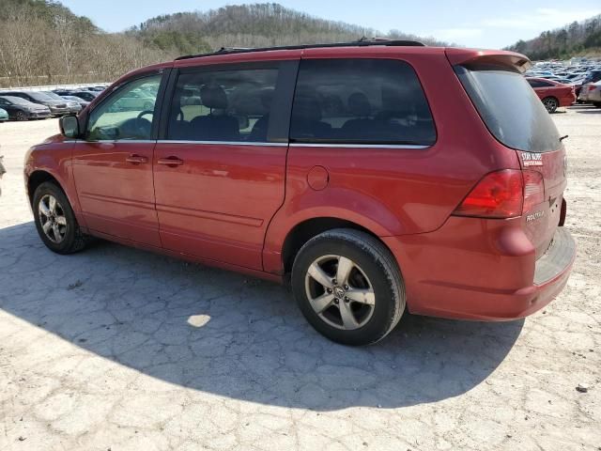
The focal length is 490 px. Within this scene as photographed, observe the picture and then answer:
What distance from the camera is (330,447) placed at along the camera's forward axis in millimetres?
2320

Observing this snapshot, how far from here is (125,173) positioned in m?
4.11

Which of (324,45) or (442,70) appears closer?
(442,70)

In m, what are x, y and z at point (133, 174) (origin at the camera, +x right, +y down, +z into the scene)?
(-1.38, -0.42, 4.04)

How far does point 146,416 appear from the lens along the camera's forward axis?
8.41 feet

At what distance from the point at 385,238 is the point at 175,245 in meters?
1.90

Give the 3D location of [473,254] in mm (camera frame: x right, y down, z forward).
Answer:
(925, 153, 2607)

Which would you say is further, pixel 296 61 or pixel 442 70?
pixel 296 61

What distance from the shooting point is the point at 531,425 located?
8.01 ft

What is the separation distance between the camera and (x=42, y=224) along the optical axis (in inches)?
202

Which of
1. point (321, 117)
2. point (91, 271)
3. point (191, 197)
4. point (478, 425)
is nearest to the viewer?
point (478, 425)

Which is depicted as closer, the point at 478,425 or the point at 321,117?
the point at 478,425

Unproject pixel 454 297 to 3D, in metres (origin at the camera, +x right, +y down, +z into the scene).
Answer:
(0.87, 0.40, 2.74)

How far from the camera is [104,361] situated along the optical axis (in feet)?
10.1

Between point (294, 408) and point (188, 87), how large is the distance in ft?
8.29

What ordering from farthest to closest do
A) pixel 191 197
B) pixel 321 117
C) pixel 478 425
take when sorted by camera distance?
1. pixel 191 197
2. pixel 321 117
3. pixel 478 425

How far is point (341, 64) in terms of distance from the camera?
3068 millimetres

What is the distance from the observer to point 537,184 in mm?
2709

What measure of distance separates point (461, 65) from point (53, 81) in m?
69.7

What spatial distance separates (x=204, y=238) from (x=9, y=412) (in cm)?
165

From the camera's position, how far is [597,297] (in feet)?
12.5

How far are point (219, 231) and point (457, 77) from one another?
1.93 meters

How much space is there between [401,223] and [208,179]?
1.50 metres
